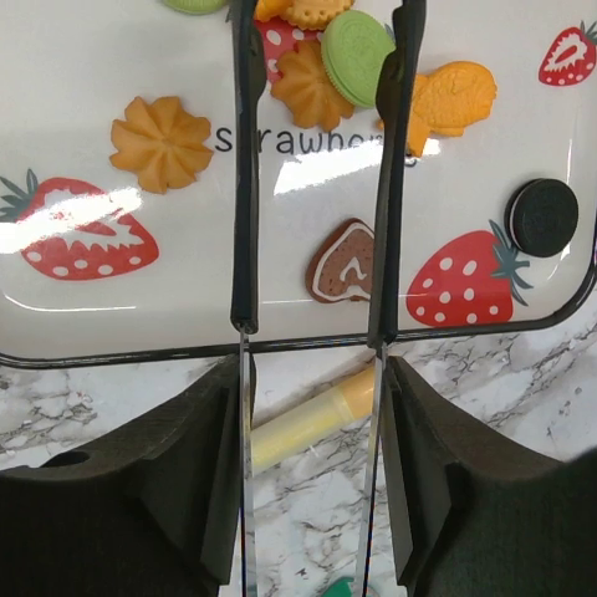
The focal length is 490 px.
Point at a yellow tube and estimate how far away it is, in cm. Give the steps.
Location: (281, 438)
Opposite edges: (304, 404), (322, 438)
Size in the image = sqrt((322 - 304)^2 + (438 - 404)^2) = 38 px
Actual size ≈ 2.2 cm
Distance from the camera = focal length * actual size / size in the image = 490 * 2.2 / 38 = 28.4 cm
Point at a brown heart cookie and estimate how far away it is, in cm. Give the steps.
Location: (340, 268)
Opposite edges: (337, 301), (342, 224)
Size in the image = sqrt((342 - 337)^2 + (301 - 224)^2) = 77 px
Actual size ≈ 4.0 cm
Distance from the camera = focal length * actual size / size in the image = 490 * 4.0 / 77 = 25.5 cm
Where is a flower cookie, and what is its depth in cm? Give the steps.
Location: (161, 137)
Opposite edges: (137, 173), (186, 112)
Size in the image = sqrt((186 - 137)^2 + (173 - 112)^2) = 78 px
Actual size ≈ 3.6 cm
Distance from the camera = focal length * actual size / size in the image = 490 * 3.6 / 78 = 22.6 cm
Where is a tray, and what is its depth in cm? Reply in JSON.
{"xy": [39, 77], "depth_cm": 20.4}
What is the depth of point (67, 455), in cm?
7.5
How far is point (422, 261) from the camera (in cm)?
28.0
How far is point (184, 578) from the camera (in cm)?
8.3
